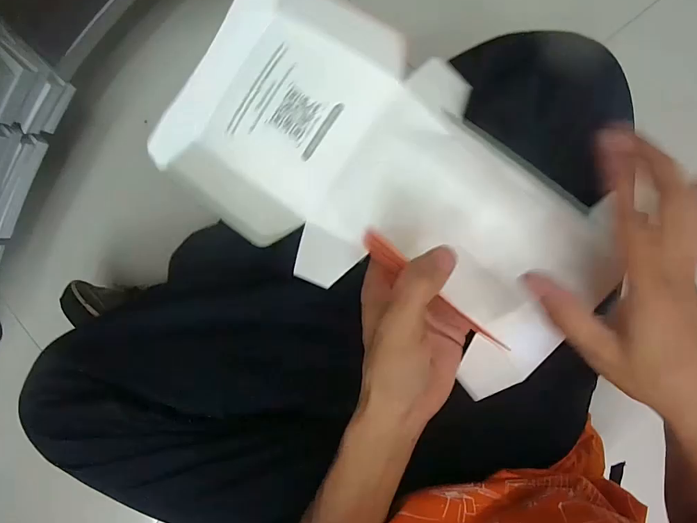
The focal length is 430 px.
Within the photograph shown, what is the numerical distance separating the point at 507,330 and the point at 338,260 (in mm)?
120

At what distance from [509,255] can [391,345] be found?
3.85 inches

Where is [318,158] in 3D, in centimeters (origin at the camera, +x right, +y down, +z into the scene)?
(-2.1, -6.8, 27.5)

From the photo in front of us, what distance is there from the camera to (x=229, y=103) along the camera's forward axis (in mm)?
284

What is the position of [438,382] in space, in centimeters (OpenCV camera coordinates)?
(5.7, 7.8, 26.1)

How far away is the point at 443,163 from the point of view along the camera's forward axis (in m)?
0.254

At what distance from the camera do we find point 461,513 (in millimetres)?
283

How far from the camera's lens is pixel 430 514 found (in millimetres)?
282

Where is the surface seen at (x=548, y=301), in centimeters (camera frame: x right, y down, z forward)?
(10.4, 2.0, 20.4)

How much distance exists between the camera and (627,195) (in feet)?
0.587

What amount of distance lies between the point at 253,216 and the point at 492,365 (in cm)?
19.0

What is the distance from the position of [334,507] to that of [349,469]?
1.40 inches

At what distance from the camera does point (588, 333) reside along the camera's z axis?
0.632 feet

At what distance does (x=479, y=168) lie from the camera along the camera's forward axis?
0.249 m

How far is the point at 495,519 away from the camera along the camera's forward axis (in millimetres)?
266

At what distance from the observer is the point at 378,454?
0.818 ft
